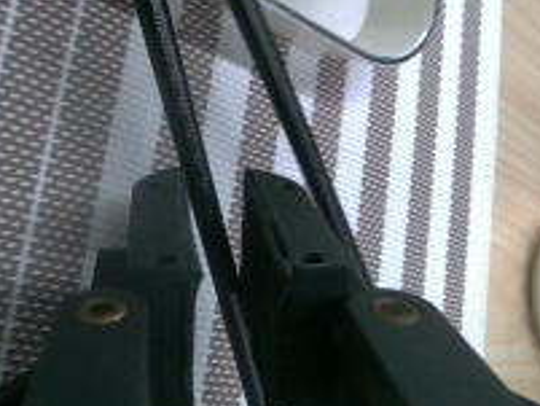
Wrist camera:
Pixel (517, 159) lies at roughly 24 cm from the camera.
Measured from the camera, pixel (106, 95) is 11 cm away.
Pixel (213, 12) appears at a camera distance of 13 cm.
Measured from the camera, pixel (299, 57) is 15 cm away.
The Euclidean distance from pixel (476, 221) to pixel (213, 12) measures 12 cm.
